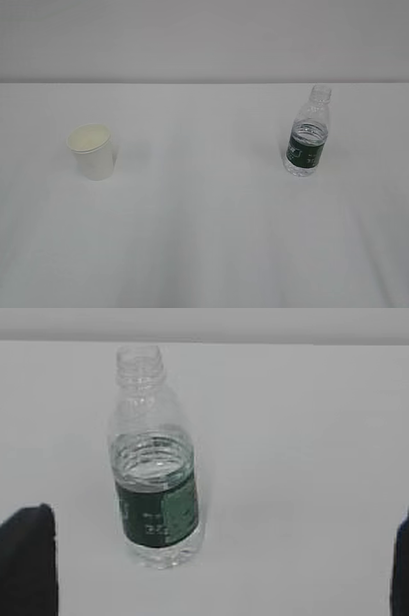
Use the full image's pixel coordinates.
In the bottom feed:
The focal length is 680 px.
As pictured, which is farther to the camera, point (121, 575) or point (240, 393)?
point (240, 393)

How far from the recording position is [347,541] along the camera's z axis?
20.68 inches

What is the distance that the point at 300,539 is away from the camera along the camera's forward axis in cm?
53.0

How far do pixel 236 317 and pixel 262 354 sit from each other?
0.057 meters

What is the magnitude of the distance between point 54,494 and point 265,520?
179mm

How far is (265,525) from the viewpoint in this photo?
54.4cm

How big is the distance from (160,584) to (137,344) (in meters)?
0.349

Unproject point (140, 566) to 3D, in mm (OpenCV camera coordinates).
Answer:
(-47, 77, 520)

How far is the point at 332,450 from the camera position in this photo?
0.610 metres

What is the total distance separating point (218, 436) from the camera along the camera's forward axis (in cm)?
63.3

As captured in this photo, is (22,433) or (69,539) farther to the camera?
(22,433)

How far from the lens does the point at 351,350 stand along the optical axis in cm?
73.6

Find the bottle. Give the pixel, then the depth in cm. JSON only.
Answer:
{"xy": [154, 462], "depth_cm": 45.8}

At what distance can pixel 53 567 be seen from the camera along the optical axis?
0.119 metres

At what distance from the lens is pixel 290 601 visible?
1.595ft

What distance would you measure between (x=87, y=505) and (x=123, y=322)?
283mm

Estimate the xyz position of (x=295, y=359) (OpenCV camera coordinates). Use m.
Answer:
(0.099, -0.110, 0.727)
